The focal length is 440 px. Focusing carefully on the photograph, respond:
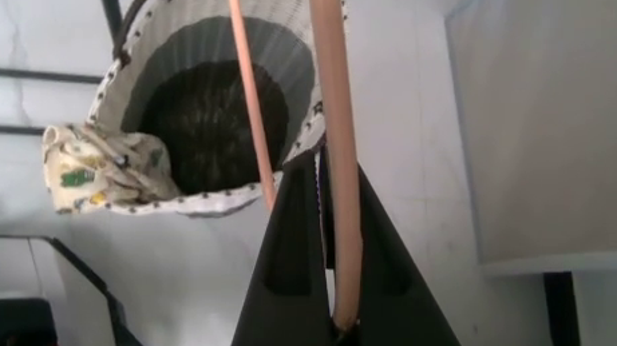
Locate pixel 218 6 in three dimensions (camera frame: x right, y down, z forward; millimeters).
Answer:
(-164, -306, 780)

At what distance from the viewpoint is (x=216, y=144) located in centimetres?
107.8

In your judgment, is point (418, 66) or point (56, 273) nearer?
point (56, 273)

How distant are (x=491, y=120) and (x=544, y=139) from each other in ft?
0.57

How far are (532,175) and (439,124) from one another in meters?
0.30

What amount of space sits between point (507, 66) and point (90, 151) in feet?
3.48

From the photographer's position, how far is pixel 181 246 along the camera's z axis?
100.1 centimetres

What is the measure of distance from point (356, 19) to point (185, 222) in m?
0.77

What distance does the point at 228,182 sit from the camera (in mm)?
1046

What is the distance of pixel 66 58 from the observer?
103.0cm

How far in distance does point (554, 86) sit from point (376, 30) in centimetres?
50.8

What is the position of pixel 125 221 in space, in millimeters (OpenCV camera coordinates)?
(-426, 112, 979)

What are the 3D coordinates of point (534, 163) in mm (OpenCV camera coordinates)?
(543, -23, 1071)

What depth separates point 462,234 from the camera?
1219 millimetres

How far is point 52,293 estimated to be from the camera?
0.66 m

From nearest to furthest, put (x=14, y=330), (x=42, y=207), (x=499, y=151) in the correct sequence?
1. (x=14, y=330)
2. (x=42, y=207)
3. (x=499, y=151)

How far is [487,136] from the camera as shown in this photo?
1.21 m

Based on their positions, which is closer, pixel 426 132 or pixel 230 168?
pixel 230 168

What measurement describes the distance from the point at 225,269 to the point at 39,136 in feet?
1.75

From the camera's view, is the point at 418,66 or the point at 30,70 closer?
the point at 30,70

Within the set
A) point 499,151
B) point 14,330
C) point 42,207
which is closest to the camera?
point 14,330

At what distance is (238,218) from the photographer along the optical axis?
105.0cm

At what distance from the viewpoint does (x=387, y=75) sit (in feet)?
4.17
